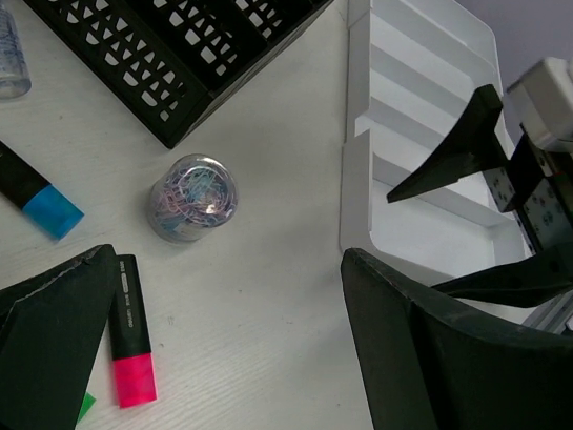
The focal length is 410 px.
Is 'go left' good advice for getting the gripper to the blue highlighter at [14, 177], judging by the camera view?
Yes.
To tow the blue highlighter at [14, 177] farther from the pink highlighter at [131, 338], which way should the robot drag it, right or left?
Left.
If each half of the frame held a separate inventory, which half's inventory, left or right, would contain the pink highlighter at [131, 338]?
Left.
